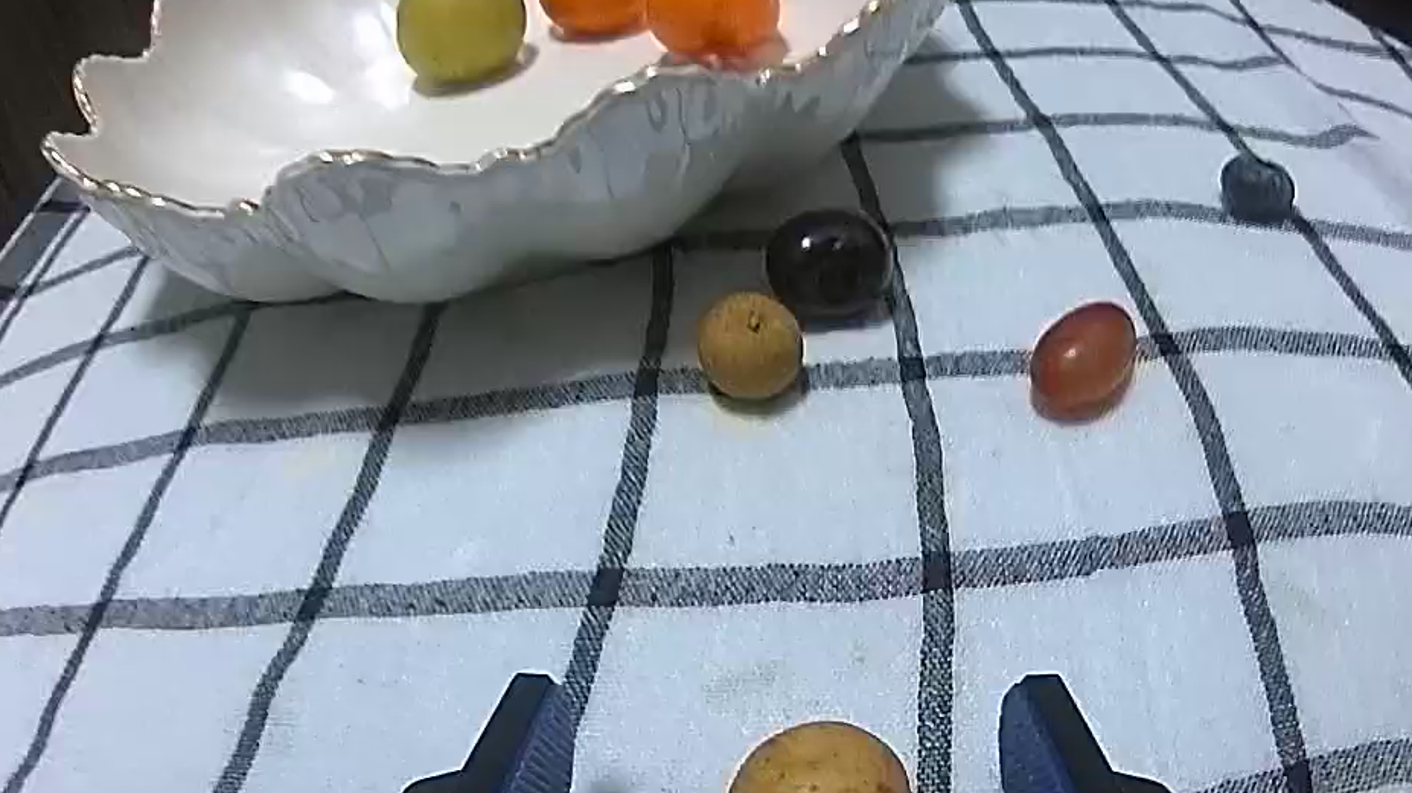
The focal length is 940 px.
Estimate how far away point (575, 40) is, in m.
0.324
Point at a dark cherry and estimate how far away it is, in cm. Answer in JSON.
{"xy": [824, 259], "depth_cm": 20.5}
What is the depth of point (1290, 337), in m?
0.199
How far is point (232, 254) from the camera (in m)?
0.177
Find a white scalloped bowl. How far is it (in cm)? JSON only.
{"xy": [265, 149], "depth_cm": 28.2}
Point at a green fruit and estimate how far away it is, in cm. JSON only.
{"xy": [460, 12], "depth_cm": 28.5}
